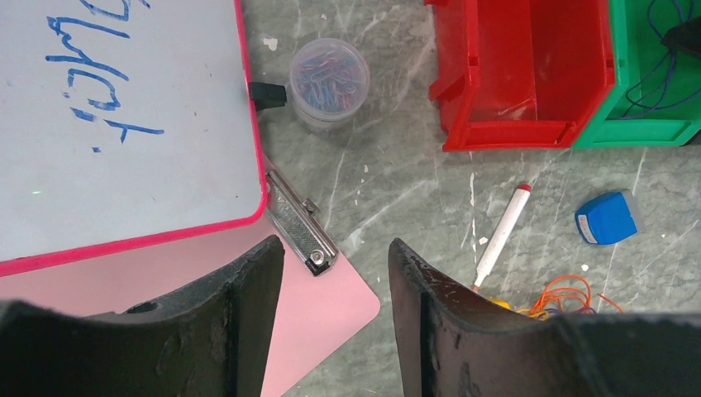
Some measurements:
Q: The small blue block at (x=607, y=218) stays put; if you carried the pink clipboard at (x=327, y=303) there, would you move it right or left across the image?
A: Right.
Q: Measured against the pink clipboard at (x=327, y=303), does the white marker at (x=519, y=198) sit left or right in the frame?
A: Right.
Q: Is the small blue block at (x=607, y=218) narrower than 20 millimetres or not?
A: No.
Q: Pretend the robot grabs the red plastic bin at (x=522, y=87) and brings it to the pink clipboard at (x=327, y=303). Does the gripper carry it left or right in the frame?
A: Left.
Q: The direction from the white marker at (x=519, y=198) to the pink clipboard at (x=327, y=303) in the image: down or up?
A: Down.
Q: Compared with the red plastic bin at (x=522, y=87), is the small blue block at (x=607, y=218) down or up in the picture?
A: Down.
